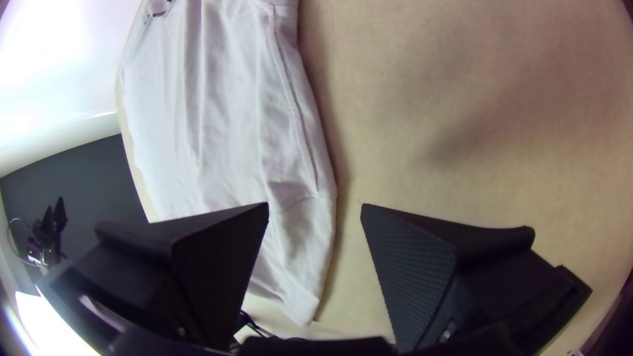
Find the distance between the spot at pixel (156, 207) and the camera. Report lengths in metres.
0.499 m
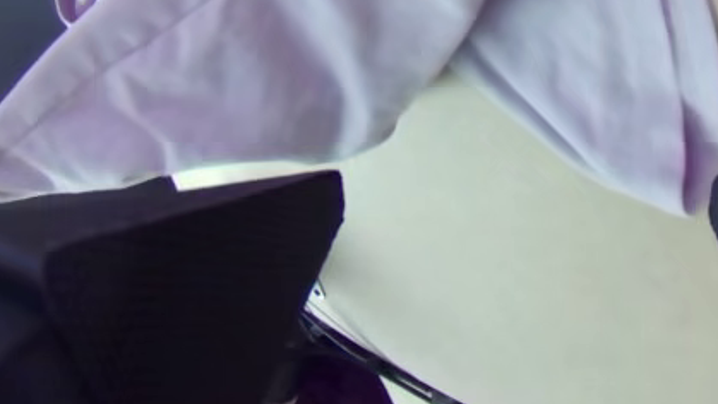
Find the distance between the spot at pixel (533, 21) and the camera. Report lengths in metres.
0.214 m
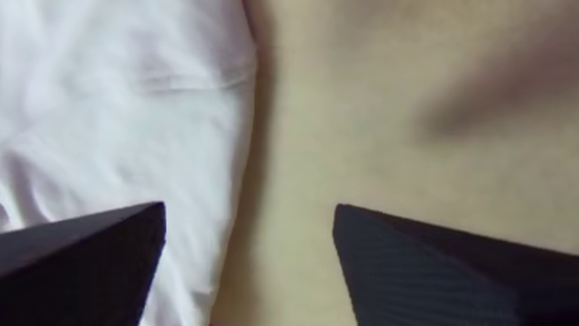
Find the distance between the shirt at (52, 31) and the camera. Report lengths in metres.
0.144 m
